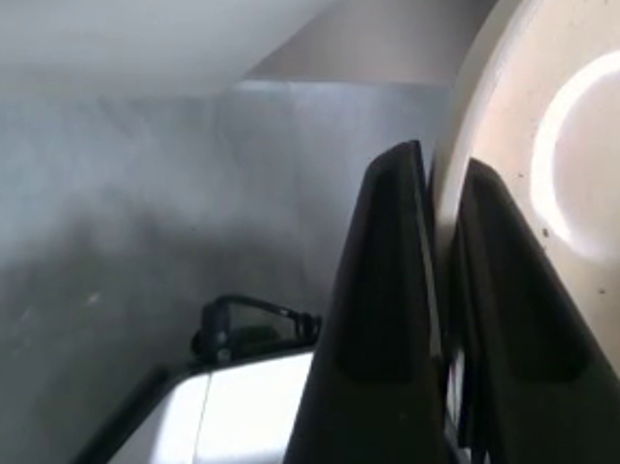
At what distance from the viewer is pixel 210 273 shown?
815 millimetres

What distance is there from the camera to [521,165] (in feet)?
0.476

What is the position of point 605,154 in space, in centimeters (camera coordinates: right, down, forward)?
(6.6, -1.7, 15.1)

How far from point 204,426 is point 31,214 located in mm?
314

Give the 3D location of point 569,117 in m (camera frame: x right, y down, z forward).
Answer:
(0.056, -0.024, 0.145)

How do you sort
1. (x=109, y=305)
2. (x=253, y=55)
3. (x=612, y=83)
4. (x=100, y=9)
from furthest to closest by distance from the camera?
1. (x=109, y=305)
2. (x=253, y=55)
3. (x=100, y=9)
4. (x=612, y=83)

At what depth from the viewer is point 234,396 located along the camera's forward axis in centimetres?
56.5

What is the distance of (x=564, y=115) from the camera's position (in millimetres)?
145

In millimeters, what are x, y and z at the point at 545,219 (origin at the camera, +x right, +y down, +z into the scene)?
(53, -3, 152)

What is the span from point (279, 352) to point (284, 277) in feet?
0.885

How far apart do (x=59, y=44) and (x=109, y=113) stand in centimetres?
26.8

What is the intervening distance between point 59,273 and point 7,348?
87 mm

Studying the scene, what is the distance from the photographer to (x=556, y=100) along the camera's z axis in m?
0.142

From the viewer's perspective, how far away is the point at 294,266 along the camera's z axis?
85.8cm

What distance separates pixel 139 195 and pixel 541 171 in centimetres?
67.3

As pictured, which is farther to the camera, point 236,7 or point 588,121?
point 236,7

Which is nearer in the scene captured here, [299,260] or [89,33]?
[89,33]

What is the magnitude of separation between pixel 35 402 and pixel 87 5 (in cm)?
46.4

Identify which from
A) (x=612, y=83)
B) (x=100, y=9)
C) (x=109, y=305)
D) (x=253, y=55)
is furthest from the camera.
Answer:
(x=109, y=305)

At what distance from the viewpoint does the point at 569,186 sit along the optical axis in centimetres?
15.1

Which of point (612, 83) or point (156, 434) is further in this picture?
point (156, 434)

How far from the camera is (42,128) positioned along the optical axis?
0.736 metres

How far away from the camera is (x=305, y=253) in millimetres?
863
